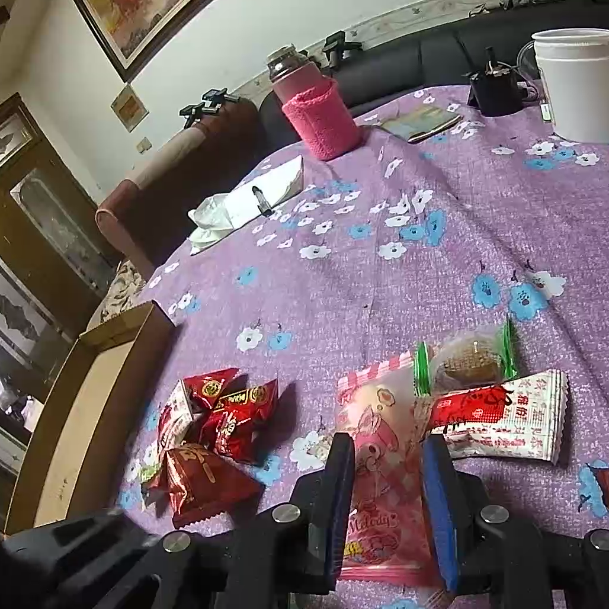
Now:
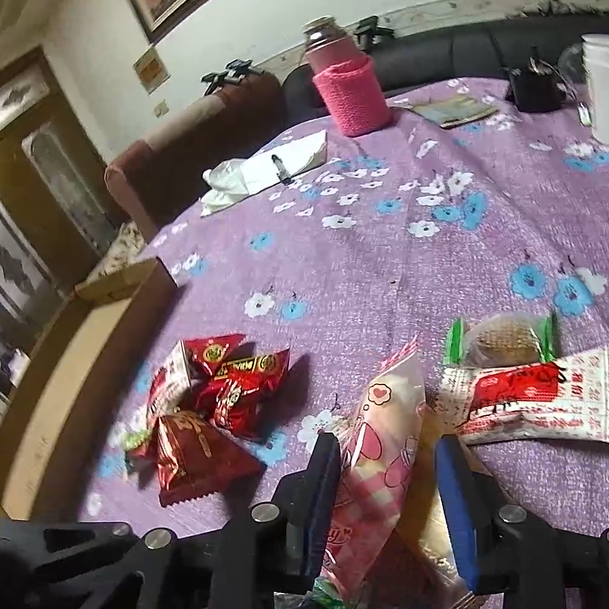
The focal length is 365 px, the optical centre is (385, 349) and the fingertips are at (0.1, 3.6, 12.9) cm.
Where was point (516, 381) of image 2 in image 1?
[466, 403]
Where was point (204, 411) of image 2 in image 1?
[207, 442]
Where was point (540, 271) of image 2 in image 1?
[494, 280]
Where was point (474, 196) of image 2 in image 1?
[435, 213]
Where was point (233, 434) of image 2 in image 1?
[234, 460]
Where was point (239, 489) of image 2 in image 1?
[242, 509]
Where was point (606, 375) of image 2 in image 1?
[552, 396]
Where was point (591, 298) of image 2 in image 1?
[545, 302]
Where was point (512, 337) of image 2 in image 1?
[474, 358]
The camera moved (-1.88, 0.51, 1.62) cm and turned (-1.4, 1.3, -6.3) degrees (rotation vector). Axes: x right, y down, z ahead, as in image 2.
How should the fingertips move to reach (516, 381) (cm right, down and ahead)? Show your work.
In image 1: (466, 403)
Lens distortion: too large to triangulate
Depth by eye ≈ 13.1 cm
Right of the camera ≈ 5.0 cm
Down from the camera ≈ 1.2 cm
Offset = (right, down, depth) - fingertips = (5.0, 1.2, 13.1) - (0.1, 3.6, 12.9) = (4.9, -2.4, 0.2) cm
Would the fingertips close on that exact spot? no
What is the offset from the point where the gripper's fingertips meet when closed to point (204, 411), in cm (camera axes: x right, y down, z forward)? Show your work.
In image 1: (207, 442)
Lens distortion: too large to triangulate
Depth by eye ≈ 18.1 cm
Right of the camera ≈ -10.0 cm
Down from the camera ≈ 3.4 cm
Offset = (right, down, depth) - fingertips = (-10.0, 3.4, 18.1) - (0.1, 3.6, 12.9) = (-10.1, -0.2, 5.2) cm
Would the fingertips close on that exact spot? no
